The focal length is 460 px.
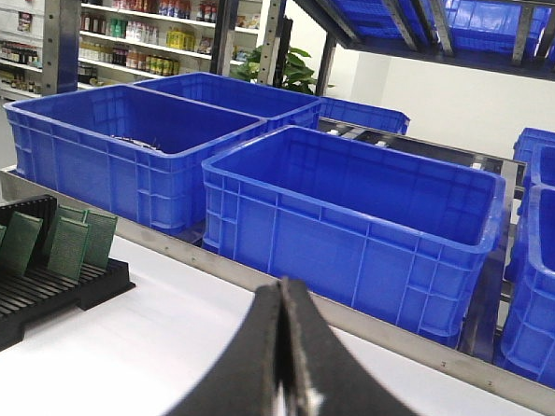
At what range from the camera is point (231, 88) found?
1373 millimetres

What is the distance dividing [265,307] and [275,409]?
3.4 centimetres

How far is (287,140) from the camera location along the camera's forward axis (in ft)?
3.116

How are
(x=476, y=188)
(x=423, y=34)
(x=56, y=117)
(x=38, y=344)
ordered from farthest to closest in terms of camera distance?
(x=423, y=34) → (x=56, y=117) → (x=476, y=188) → (x=38, y=344)

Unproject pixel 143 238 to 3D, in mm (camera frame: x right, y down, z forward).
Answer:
(-236, 53, 813)

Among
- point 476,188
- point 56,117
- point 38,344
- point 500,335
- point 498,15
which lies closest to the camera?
point 38,344

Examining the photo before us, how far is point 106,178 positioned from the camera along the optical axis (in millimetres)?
819

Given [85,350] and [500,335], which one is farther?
[500,335]

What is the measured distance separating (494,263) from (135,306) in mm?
618

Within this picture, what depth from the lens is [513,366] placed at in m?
0.588

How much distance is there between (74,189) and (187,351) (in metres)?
0.462

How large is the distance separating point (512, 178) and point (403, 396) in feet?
3.059

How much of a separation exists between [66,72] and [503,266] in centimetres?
98.9

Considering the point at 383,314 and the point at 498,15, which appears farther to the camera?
the point at 498,15

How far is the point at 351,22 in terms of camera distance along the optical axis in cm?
222.6

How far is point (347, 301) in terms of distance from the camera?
673 millimetres

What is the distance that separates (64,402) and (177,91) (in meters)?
1.027

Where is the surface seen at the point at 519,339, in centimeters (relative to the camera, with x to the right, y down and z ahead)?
(29.4, 16.0, 57.5)

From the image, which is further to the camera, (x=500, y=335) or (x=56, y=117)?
(x=56, y=117)

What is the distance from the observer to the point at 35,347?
52.8cm

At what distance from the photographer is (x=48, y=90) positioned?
1036 mm

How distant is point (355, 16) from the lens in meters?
2.120

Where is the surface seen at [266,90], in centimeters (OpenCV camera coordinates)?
(-3.1, -33.9, 131.8)
